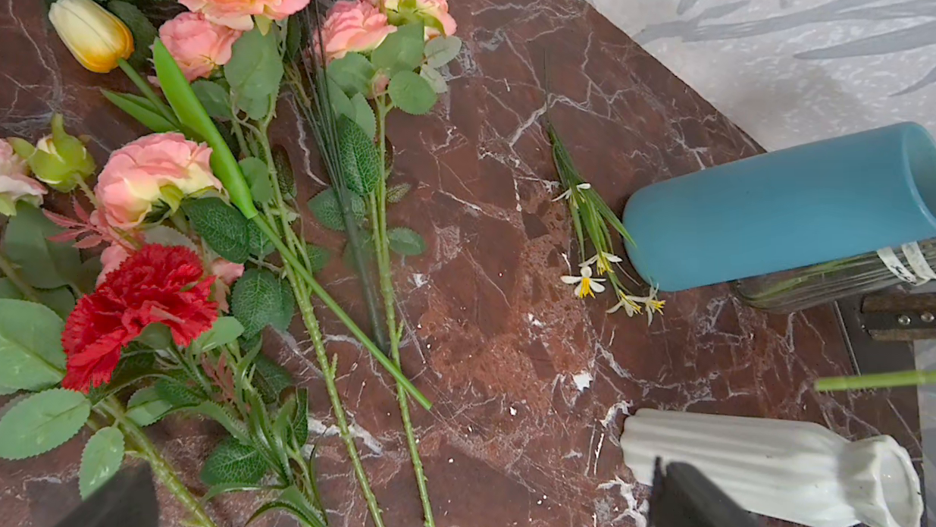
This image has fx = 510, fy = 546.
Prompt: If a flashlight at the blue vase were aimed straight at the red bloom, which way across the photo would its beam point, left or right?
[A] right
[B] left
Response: B

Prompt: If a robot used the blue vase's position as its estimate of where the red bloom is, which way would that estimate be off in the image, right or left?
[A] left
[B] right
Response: B

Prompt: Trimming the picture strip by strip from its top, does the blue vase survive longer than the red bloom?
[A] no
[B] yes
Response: A

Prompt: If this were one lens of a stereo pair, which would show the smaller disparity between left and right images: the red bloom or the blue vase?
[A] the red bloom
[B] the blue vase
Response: B

